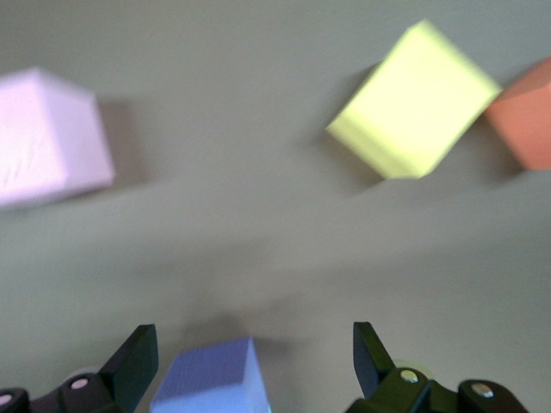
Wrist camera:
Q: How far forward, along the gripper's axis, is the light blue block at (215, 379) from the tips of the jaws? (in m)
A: Roughly 0.035 metres ahead of the tips.
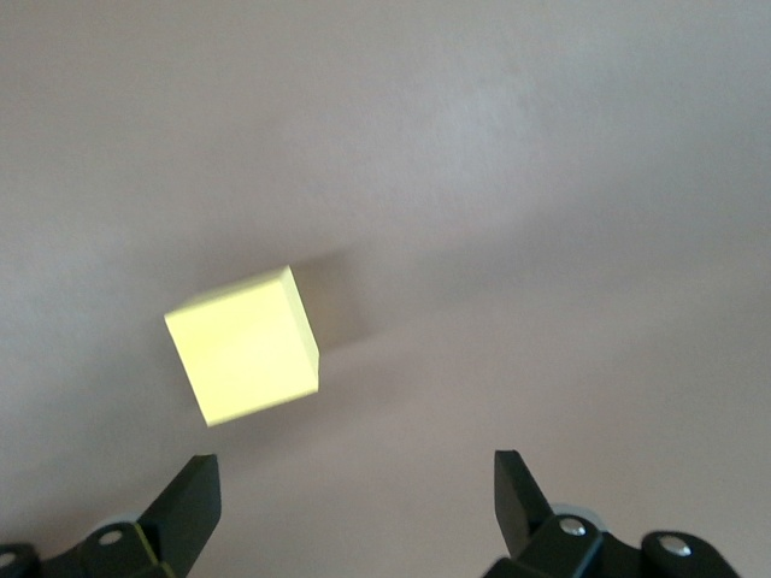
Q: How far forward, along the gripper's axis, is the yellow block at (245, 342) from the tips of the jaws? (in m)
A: Roughly 0.075 metres ahead of the tips.
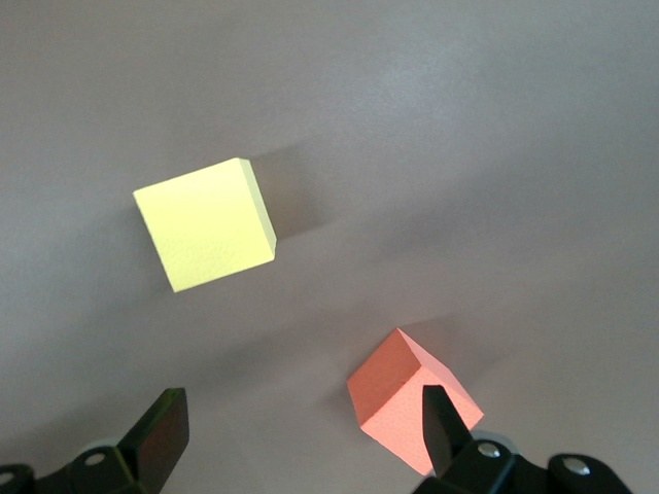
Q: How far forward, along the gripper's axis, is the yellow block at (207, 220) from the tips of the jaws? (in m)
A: Roughly 0.066 metres ahead of the tips.
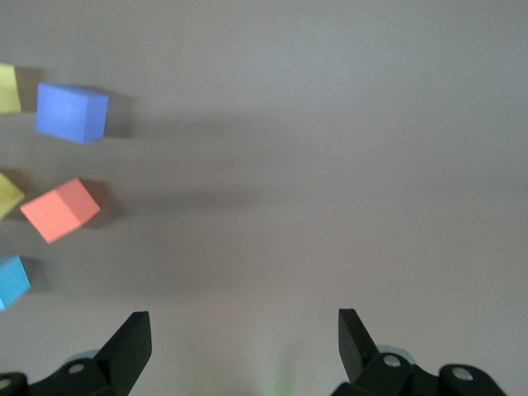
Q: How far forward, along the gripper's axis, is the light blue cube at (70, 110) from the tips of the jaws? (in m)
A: Roughly 0.257 metres ahead of the tips.
